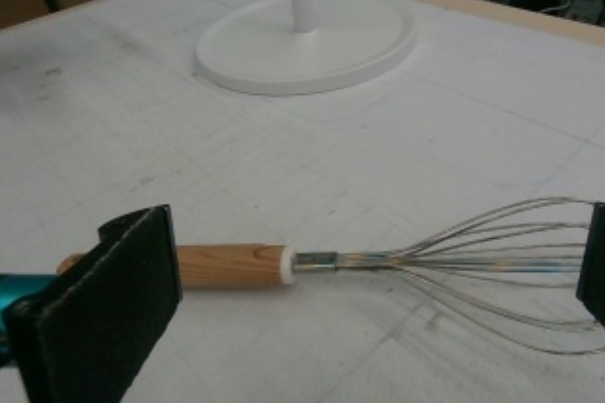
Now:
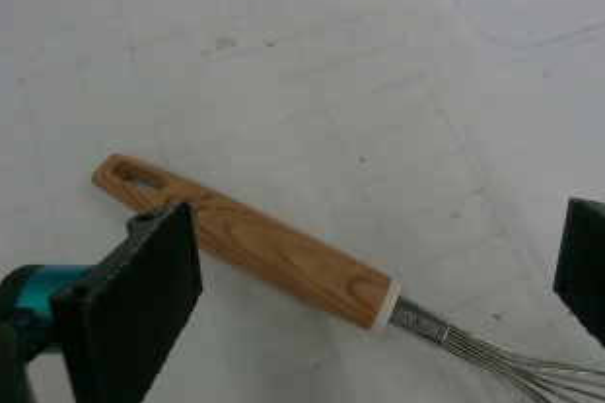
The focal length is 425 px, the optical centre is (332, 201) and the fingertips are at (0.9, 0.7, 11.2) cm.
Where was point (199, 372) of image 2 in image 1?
[161, 376]
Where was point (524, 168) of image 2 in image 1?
[368, 173]
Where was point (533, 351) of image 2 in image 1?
[407, 245]
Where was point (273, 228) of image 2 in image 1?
[196, 247]
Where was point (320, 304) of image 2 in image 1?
[241, 281]
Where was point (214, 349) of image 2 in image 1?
[171, 355]
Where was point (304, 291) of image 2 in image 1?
[224, 271]
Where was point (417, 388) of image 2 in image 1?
[341, 321]
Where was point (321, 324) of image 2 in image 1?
[254, 307]
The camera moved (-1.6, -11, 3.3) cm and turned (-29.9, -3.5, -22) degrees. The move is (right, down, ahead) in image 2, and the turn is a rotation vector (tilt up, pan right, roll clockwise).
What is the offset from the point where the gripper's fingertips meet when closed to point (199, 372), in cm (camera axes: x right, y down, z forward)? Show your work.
Same point in image 1: (161, 376)
Lens distortion: small
Corrected for the turn = (161, 376) rotated by (29.9, 3.5, 22) degrees = (187, 82)
Shift in y = 82 − 372 = -290 px
Pixels from centre = 82 − 201 = -119 px
Depth = (focal length × move down − pixels from centre × move ahead) ÷ shift = (425 × (-11) − (-119) × 3.3) ÷ (-290) = (-4675 − (-392.7)) ÷ (-290) = -4282.3 ÷ (-290) = 14.8 cm
Right of the camera = (x − centre x) × depth ÷ focal length = (199 − 332) × 14.8 ÷ 425 = -4.6 cm
Down from the camera = (y − centre y) × depth ÷ focal length = (372 − 201) × 14.8 ÷ 425 = 6.0 cm
From the fingertips = (right, down, depth) − fingertips = (-4.6, 6.0, 14.8) − (0.9, 0.7, 11.2) = (-5.5, 5.3, 3.6) cm
If I closed now, would that point be between the fingertips? no
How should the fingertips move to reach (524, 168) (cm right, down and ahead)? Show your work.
Same point in image 1: (368, 173)
Lens distortion: small
Corrected for the turn = (368, 173) rotated by (29.9, 3.5, 22) degrees = (461, -50)
Shift in y = -50 − 168 = -218 px
Pixels from centre = -50 − 201 = -251 px
Depth = (focal length × move down − pixels from centre × move ahead) ÷ shift = (425 × (-11) − (-251) × 3.3) ÷ (-218) = (-4675 − (-828.3)) ÷ (-218) = -3846.7 ÷ (-218) = 17.6 cm
Right of the camera = (x − centre x) × depth ÷ focal length = (524 − 332) × 17.6 ÷ 425 = 8.0 cm
Down from the camera = (y − centre y) × depth ÷ focal length = (168 − 201) × 17.6 ÷ 425 = -1.4 cm
From the fingertips = (right, down, depth) − fingertips = (8.0, -1.4, 17.6) − (0.9, 0.7, 11.2) = (7.1, -2.1, 6.4) cm
If I closed now, would that point be between the fingertips? no
